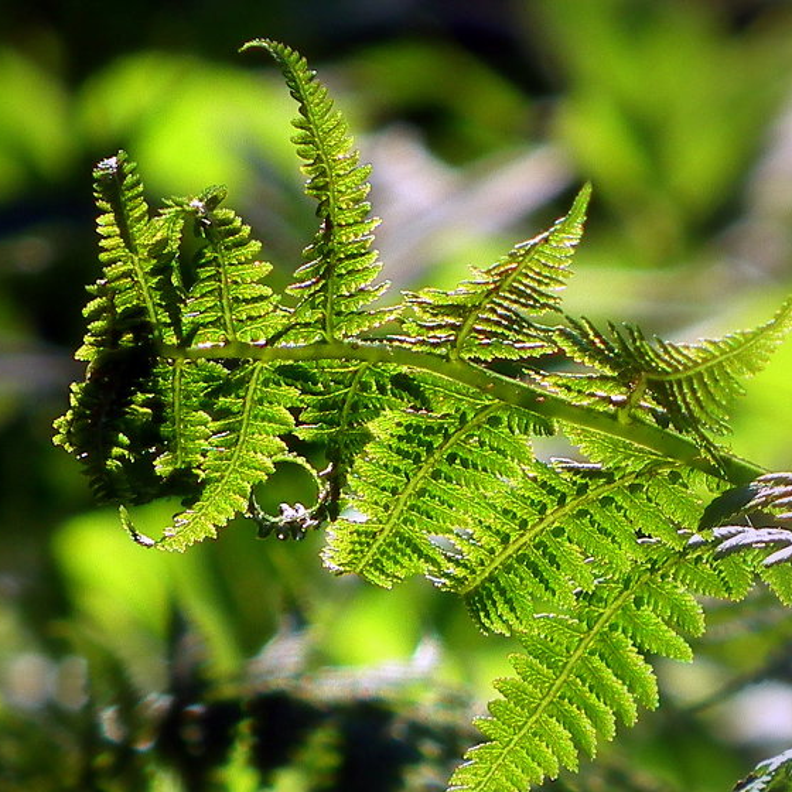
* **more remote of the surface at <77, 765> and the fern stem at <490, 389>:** The surface at <77, 765>
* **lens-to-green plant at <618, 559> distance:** 33.4cm
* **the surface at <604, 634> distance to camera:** 33.1cm
